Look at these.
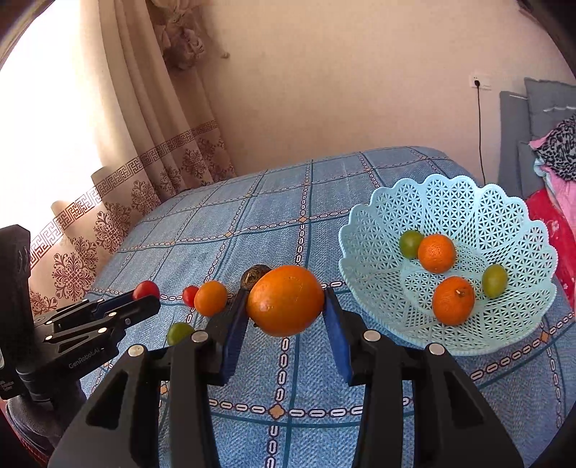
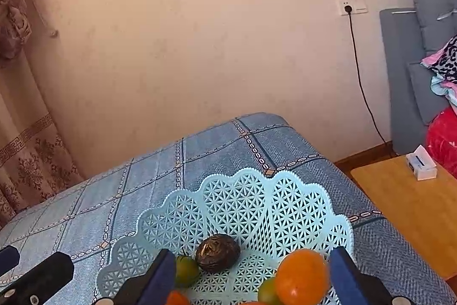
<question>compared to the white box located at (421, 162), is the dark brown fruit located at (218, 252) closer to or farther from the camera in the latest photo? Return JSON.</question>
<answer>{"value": "closer"}</answer>
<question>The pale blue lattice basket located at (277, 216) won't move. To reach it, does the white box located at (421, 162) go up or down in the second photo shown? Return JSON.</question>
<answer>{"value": "down"}</answer>
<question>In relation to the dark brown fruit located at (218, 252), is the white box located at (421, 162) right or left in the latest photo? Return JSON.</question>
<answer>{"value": "right"}</answer>
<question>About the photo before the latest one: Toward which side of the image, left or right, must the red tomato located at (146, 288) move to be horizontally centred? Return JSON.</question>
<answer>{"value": "right"}</answer>
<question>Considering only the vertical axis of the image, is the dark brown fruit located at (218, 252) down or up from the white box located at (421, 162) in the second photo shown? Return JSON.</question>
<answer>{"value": "down"}</answer>
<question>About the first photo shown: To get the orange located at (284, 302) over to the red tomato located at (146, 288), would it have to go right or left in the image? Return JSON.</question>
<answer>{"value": "left"}</answer>
